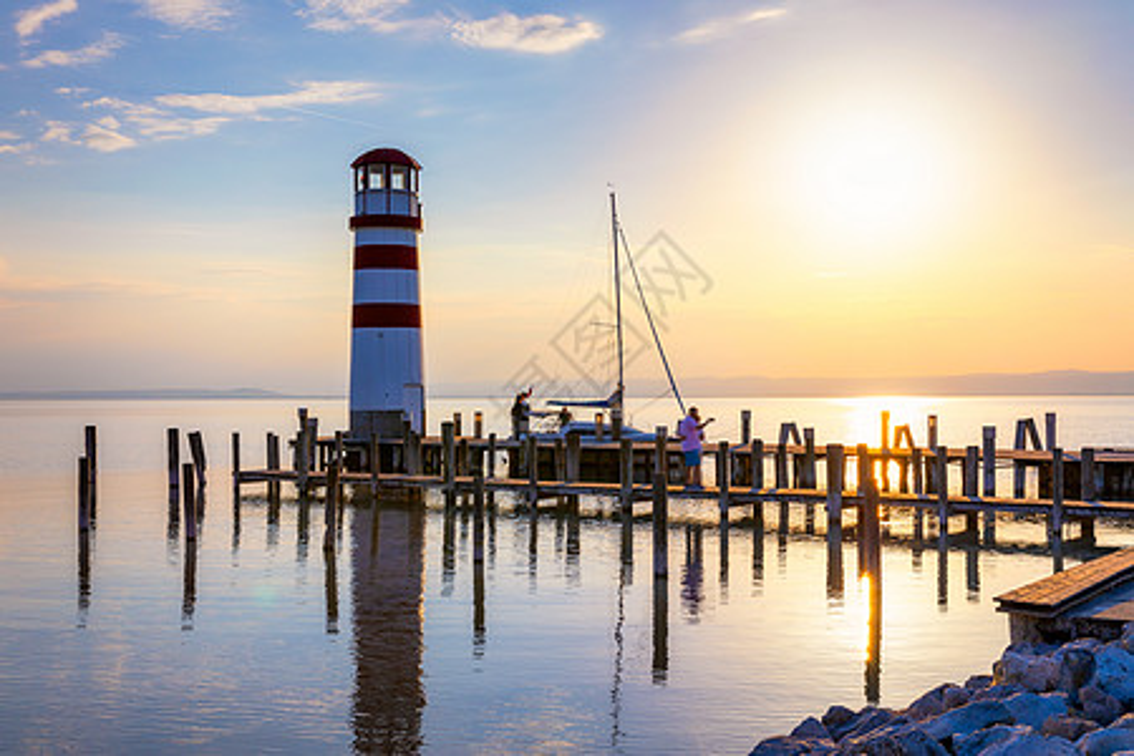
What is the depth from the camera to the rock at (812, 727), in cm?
1179.7
